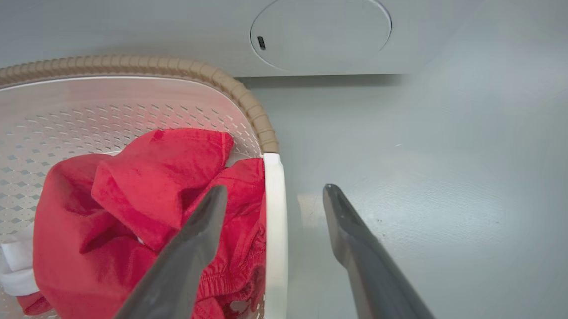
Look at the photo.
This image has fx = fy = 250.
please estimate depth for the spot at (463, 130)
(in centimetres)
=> 25.0
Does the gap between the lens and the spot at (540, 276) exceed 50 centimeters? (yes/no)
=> no
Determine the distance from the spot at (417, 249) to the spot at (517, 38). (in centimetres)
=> 24.0
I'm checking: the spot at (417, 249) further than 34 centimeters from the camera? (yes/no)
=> no
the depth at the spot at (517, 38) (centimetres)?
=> 25.8
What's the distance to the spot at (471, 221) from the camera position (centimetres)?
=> 23.0
